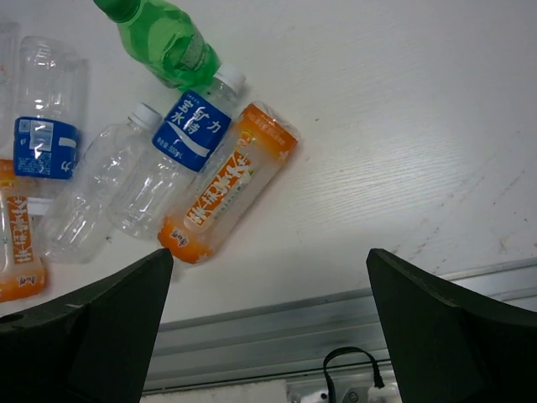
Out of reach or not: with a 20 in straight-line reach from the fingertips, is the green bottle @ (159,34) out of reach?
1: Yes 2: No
2

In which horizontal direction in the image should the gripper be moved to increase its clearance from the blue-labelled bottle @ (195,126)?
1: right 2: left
1

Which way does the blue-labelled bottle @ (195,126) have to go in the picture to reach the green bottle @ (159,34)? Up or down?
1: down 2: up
2

